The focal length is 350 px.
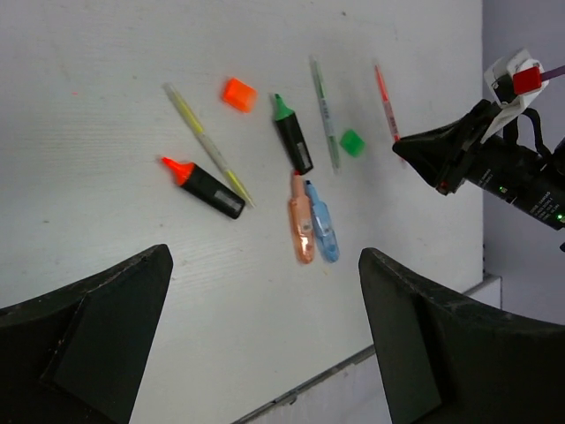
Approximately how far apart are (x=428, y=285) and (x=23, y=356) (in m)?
0.098

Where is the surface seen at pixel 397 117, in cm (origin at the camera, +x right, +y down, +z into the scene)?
(18.8, -15.0, 53.3)

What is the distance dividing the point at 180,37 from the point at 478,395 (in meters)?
0.362

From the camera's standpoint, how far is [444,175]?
0.404m

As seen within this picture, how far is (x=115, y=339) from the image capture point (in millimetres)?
102

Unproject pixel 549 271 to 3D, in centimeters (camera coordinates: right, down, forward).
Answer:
(56.4, 11.6, 70.6)

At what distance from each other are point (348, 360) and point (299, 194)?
0.268m

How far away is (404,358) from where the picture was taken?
0.097 m

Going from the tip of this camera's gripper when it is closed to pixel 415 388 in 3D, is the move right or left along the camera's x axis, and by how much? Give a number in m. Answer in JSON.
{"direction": "right", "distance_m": 0.042}

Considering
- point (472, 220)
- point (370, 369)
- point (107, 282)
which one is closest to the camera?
point (107, 282)

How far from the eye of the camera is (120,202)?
31.3 centimetres

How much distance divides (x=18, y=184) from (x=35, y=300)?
0.764ft

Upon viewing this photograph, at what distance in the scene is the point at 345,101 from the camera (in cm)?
46.5

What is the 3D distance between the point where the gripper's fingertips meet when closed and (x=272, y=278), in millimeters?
276

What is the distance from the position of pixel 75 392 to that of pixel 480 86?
802 mm

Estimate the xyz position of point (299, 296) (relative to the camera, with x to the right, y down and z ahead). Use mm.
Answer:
(31, 104, 446)

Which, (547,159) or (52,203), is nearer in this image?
(52,203)

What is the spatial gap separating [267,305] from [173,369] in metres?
0.126

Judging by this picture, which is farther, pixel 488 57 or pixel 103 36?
pixel 488 57

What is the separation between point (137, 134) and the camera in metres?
0.317

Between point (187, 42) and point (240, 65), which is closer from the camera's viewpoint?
point (187, 42)

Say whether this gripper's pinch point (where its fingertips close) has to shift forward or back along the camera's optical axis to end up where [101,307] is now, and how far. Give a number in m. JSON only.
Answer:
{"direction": "back", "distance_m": 0.055}

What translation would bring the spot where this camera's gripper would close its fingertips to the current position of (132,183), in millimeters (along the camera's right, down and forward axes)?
(-126, -46, 169)

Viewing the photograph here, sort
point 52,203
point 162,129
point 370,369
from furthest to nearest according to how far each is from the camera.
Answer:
point 370,369, point 162,129, point 52,203

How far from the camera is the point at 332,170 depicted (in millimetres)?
461

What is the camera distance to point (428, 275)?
62.0cm

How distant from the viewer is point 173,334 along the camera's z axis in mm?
352
